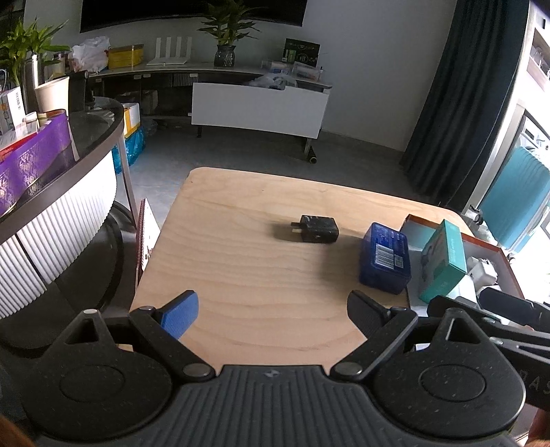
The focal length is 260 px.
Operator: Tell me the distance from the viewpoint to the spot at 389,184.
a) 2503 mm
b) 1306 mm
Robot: b)
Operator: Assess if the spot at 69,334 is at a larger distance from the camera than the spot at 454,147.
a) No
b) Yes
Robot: a)
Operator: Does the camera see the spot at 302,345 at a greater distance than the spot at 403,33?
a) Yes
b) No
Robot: b)
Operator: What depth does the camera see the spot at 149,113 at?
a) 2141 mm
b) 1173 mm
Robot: b)
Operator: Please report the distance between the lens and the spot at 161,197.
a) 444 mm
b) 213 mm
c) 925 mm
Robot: c)
